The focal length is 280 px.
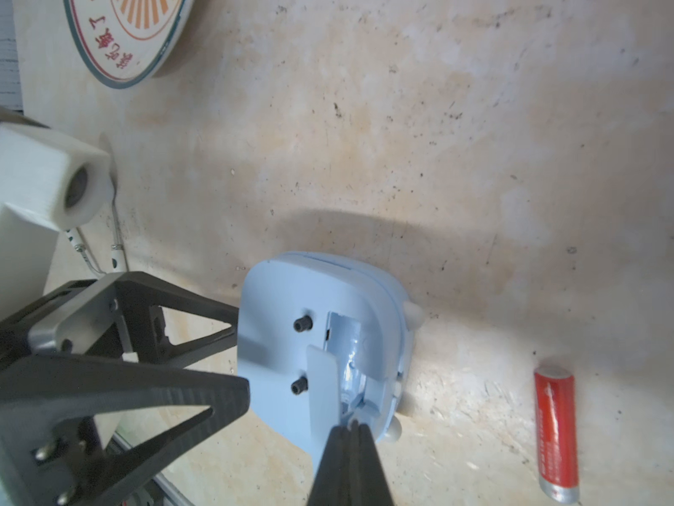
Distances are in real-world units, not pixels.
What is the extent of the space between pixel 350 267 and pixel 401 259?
0.028m

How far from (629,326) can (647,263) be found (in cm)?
2.2

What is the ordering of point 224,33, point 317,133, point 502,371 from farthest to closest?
point 224,33
point 317,133
point 502,371

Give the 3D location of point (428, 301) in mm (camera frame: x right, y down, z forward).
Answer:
(46, 23, 139)

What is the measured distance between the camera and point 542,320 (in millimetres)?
114

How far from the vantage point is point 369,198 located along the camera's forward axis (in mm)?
152

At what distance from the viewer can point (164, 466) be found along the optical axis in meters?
0.118

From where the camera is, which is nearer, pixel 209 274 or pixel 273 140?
pixel 273 140

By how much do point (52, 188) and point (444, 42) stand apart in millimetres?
162

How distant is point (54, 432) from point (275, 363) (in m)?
0.080

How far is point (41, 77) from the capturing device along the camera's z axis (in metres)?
0.380

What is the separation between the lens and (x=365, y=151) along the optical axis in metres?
0.151

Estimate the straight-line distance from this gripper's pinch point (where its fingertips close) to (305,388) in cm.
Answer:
4.4

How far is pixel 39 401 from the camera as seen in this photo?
0.302 ft

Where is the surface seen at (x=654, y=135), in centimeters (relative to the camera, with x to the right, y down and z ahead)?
(10.8, -3.7, 9.3)

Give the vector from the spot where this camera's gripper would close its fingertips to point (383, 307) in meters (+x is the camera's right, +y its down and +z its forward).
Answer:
(0.014, -0.034, 0.023)

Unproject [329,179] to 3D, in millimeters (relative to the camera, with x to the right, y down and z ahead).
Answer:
(-4, -38, 165)

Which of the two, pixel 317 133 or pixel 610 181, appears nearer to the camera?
pixel 610 181

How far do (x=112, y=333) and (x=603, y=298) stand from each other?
241 mm

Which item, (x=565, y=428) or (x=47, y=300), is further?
(x=47, y=300)

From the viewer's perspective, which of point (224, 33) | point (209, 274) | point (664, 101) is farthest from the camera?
point (209, 274)

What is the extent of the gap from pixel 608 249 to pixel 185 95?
0.274 m

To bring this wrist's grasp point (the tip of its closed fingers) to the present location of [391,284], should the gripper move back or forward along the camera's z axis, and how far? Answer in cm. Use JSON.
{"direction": "forward", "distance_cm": 4.4}

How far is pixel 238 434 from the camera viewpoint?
0.234 m

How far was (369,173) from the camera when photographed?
151 mm

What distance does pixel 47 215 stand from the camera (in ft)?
0.347

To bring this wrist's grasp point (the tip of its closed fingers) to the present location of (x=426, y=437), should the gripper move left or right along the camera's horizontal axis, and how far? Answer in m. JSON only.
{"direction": "right", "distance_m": 0.043}
